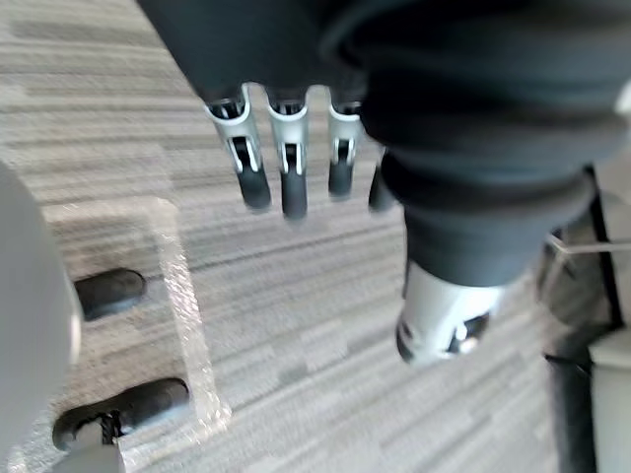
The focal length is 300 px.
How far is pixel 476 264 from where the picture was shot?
8.0 cm

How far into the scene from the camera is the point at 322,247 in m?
0.709

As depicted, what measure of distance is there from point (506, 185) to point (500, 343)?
3.735 ft

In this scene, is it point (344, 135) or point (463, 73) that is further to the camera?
point (344, 135)

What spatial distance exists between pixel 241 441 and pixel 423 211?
2.166 ft

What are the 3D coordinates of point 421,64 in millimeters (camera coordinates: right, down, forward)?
(19, -35, 58)

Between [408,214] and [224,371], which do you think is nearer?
[408,214]

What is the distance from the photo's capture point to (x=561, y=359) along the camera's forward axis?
1.145 metres

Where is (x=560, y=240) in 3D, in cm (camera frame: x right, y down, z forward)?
(93.2, -1.8, 118.9)

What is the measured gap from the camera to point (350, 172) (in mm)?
175

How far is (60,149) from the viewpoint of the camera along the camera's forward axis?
493mm

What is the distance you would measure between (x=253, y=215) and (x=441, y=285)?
22.95 inches

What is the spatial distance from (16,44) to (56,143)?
0.568 feet

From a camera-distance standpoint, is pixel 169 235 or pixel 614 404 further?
pixel 614 404

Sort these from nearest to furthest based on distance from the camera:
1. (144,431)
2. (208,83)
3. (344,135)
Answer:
1. (208,83)
2. (344,135)
3. (144,431)

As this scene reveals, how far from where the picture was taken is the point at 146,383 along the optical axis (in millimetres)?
514

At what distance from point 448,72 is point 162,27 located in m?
0.063

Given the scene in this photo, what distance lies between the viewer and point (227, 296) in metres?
0.593

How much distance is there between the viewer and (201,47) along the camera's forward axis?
7.0 centimetres

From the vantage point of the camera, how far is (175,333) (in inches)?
21.43

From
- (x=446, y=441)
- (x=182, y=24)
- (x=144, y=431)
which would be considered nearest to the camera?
(x=182, y=24)

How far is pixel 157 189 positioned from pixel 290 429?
1.793ft

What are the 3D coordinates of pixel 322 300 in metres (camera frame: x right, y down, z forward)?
(-0.005, 0.127, 0.694)
